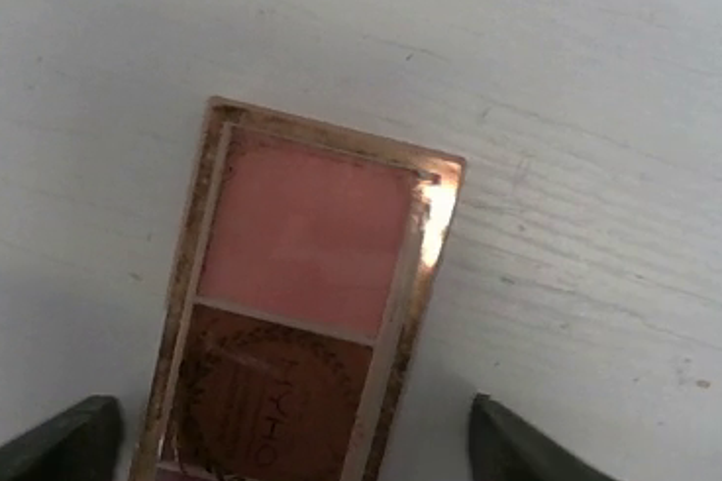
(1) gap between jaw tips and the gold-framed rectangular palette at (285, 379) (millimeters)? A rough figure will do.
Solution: 10 millimetres
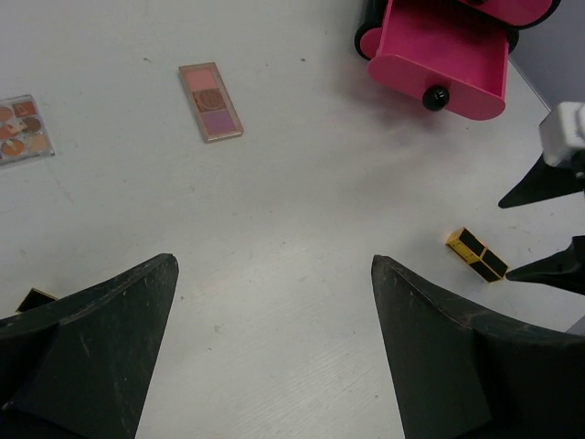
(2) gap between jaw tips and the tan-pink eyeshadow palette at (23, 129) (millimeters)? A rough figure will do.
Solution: 354 millimetres
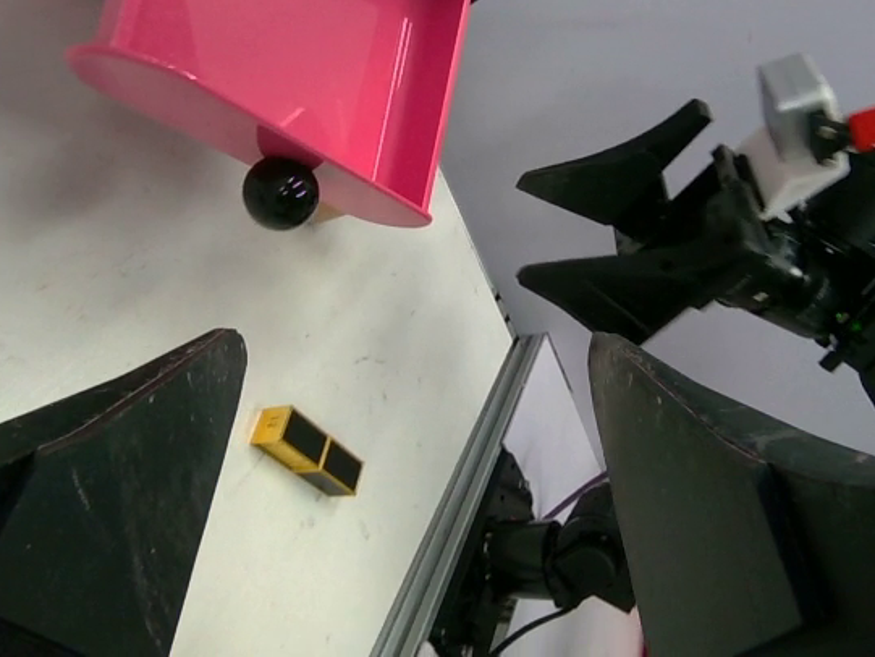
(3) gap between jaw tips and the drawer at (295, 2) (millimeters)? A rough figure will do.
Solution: 200 millimetres
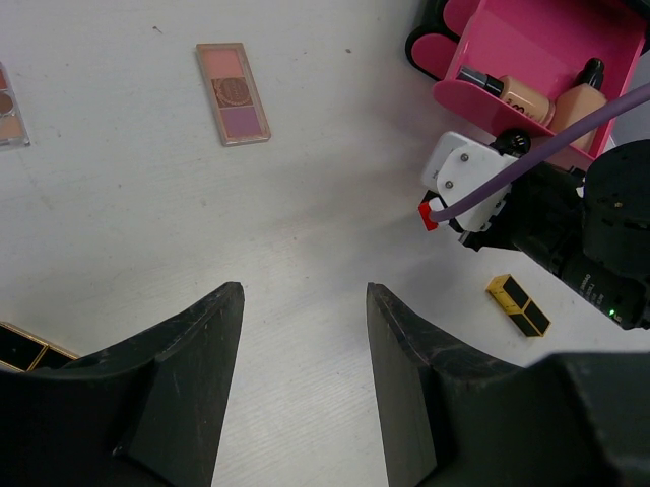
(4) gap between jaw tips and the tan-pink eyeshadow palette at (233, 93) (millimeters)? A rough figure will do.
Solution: 298 millimetres
